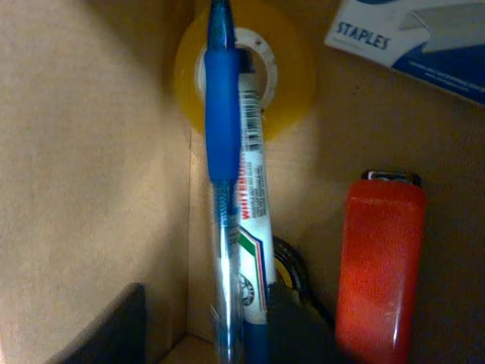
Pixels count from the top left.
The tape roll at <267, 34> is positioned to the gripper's right.
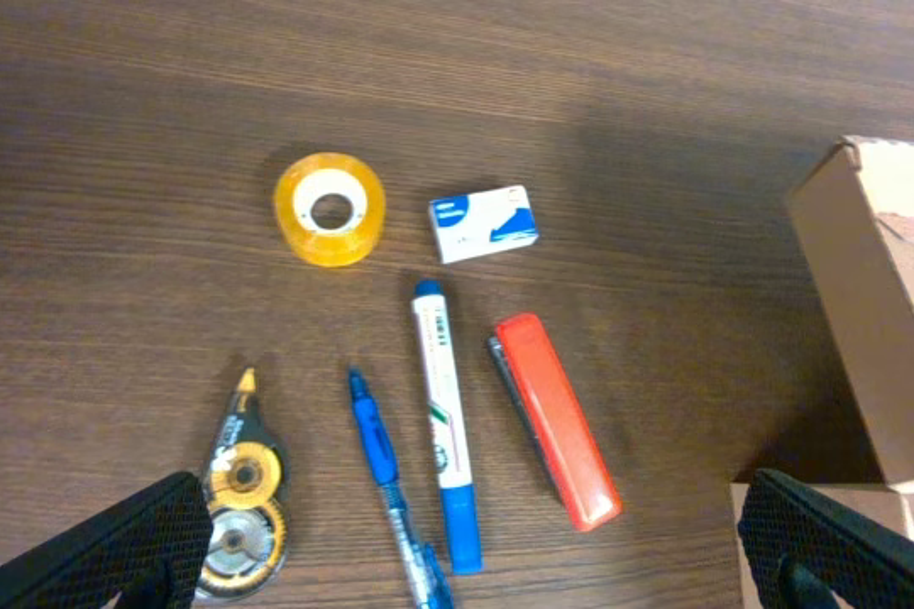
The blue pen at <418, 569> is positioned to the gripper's left.
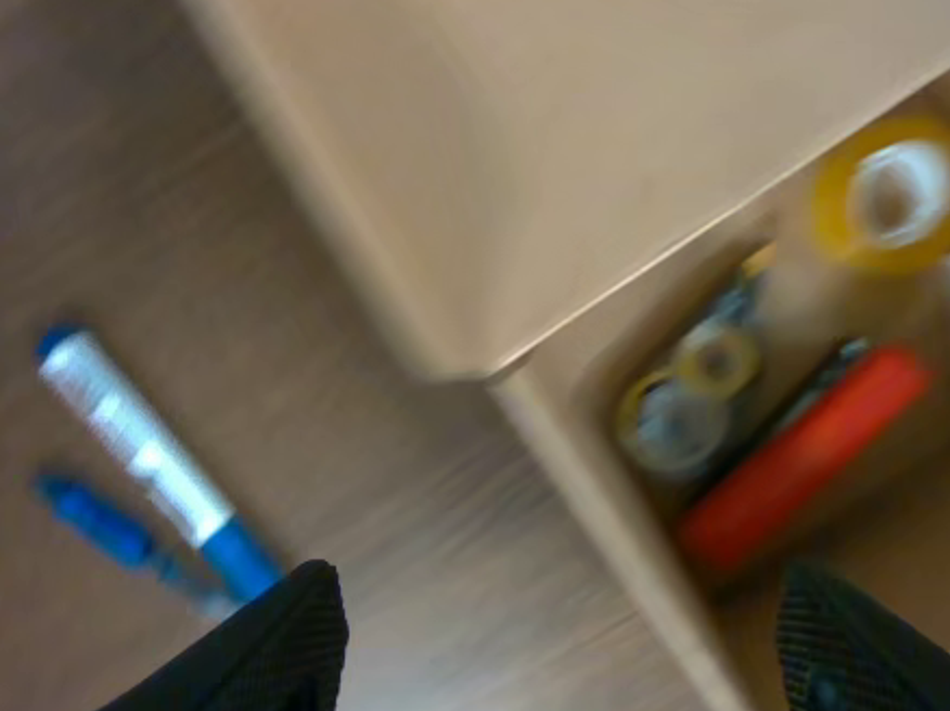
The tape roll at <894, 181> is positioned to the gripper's right.
